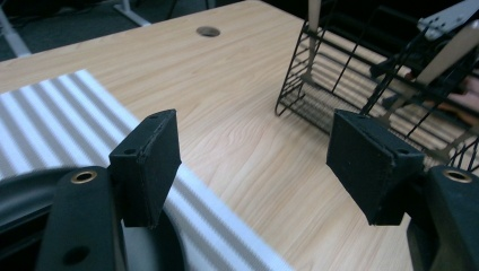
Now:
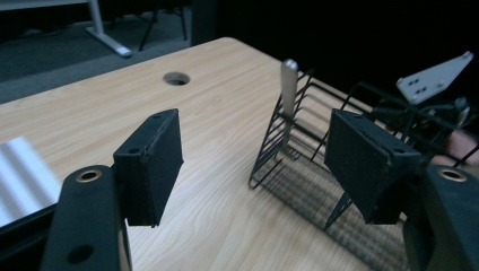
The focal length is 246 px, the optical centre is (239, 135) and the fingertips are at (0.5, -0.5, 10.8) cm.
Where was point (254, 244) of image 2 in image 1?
[280, 153]
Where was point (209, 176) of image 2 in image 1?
[240, 104]
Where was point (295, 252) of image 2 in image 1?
[316, 161]
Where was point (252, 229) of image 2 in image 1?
[278, 144]
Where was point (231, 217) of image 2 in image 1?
[259, 134]
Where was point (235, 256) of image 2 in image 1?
[263, 161]
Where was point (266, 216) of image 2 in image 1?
[290, 135]
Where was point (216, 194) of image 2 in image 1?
[247, 117]
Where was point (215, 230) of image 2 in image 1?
[246, 142]
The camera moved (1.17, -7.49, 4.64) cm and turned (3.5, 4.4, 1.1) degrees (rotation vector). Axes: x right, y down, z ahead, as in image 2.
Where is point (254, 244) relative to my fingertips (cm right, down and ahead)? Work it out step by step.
Match in image 1: (280, 153)
Lens distortion: small
Corrected for the turn = (280, 153) rotated by (-3.5, -4.4, -1.1) degrees = (261, 167)
Parallax in y = 167 - 244 = -77 px
Pixels from centre = 167 - 135 = 32 px
Depth = (focal length × move down - pixels from centre × move ahead) / parallax = (246 × (-7.49) - 32 × 4.64) / (-77) = (-1842.54 - 148.48) / (-77) = -1991.02 / (-77) = 25.9 cm
Right of the camera = (x - centre x) × depth / focal length = (254 - 239) × 25.9 / 246 = 1.6 cm
Down from the camera = (y - centre y) × depth / focal length = (244 - 135) × 25.9 / 246 = 11.5 cm
Offset = (right, down, depth) - fingertips = (1.6, 11.5, 25.9) - (0.5, -0.5, 10.8) = (1.1, 12.0, 15.1) cm
Is that point where the fingertips would close? no
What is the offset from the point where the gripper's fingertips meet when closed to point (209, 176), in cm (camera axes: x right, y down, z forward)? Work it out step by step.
Match in image 1: (240, 104)
Lens distortion: small
Corrected for the turn = (240, 104) rotated by (-3.5, -4.4, -1.1) degrees = (221, 119)
Parallax in y = 119 - 176 = -57 px
Pixels from centre = 119 - 135 = -16 px
Depth = (focal length × move down - pixels from centre × move ahead) / parallax = (246 × (-7.49) - (-16) × 4.64) / (-57) = (-1842.54 - (-74.24)) / (-57) = -1768.3 / (-57) = 31.0 cm
Right of the camera = (x - centre x) × depth / focal length = (209 - 239) × 31.0 / 246 = -3.8 cm
Down from the camera = (y - centre y) × depth / focal length = (176 - 135) × 31.0 / 246 = 5.2 cm
Offset = (right, down, depth) - fingertips = (-3.8, 5.2, 31.0) - (0.5, -0.5, 10.8) = (-4.3, 5.7, 20.2) cm
Is that point where the fingertips would close? no
